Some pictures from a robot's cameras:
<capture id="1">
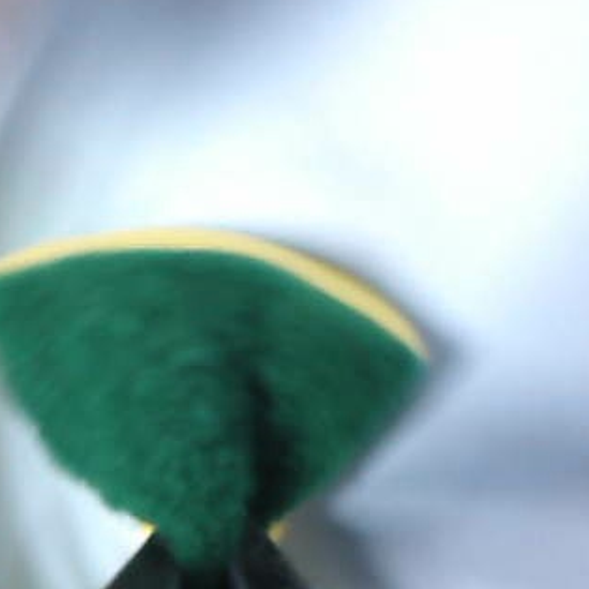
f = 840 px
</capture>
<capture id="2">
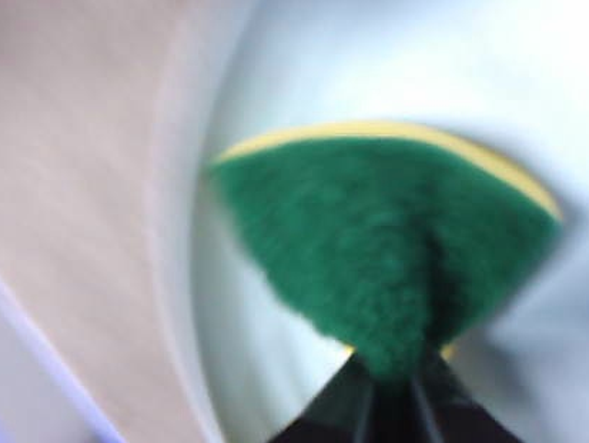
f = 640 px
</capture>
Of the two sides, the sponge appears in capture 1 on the left.
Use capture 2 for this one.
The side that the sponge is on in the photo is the right.
